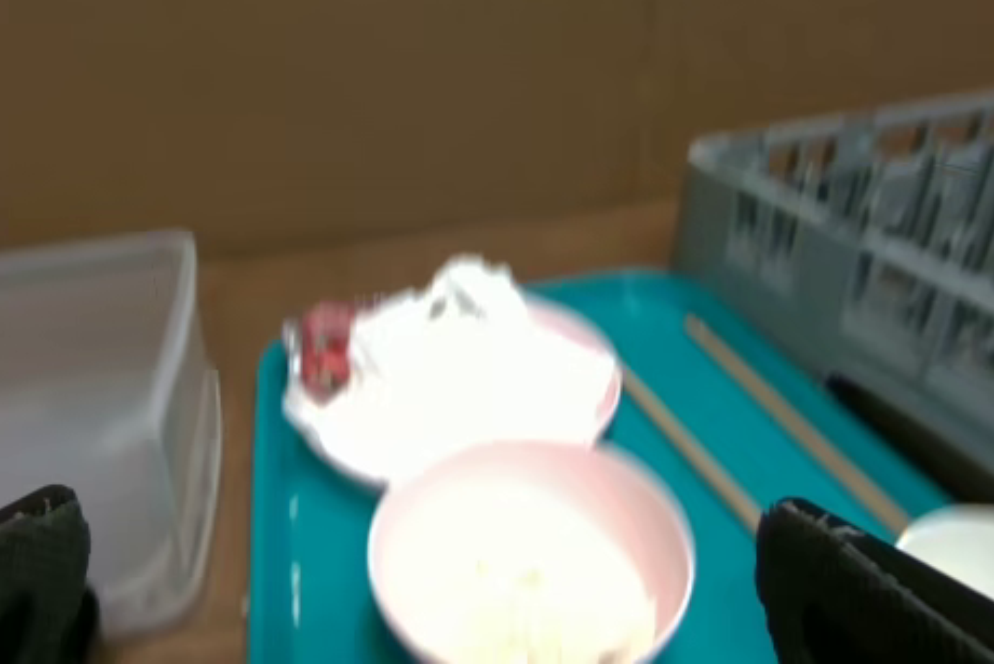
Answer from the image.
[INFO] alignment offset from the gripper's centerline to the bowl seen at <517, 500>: right 4.1 cm, then down 15.2 cm
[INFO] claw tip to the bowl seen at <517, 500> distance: 22.7 cm
